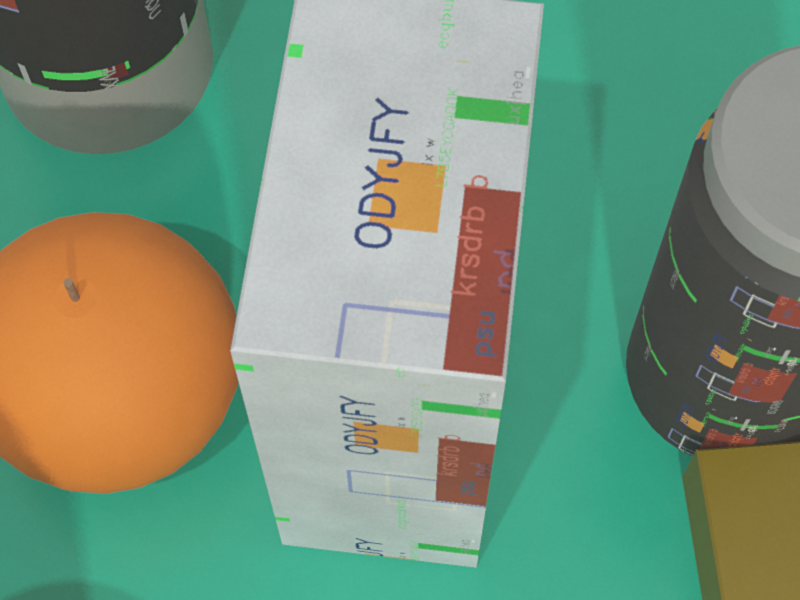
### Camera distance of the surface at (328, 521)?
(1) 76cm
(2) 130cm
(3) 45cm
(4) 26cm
(3)

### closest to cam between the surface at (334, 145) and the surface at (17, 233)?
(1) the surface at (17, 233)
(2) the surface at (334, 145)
(2)

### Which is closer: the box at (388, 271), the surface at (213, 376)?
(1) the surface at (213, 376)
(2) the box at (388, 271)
(2)

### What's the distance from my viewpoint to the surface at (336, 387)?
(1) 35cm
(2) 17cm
(1)

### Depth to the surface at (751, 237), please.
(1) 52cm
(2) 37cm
(2)

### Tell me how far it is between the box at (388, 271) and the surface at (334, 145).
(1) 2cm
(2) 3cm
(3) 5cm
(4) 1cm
(2)

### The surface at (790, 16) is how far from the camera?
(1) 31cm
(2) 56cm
(2)

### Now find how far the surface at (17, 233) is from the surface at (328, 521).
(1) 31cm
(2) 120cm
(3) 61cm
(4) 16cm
(4)

